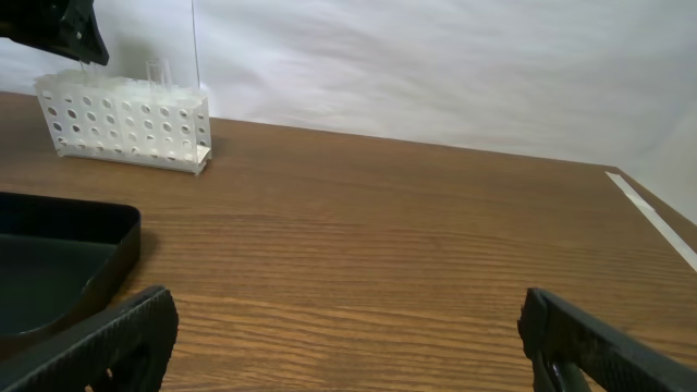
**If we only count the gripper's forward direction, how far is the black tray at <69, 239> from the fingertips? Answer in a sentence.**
Measured along the approach axis, the fingertips are short of the black tray at <69, 239> by 19.3 centimeters.

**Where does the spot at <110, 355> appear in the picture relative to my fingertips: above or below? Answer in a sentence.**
In the picture, the spot at <110, 355> is below the fingertips.

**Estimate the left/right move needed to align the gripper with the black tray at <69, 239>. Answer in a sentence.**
The lateral move that lines the hand up with the black tray at <69, 239> is 26.1 centimeters to the left.

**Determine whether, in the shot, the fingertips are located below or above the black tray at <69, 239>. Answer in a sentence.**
The fingertips appear below the black tray at <69, 239> in the shot.

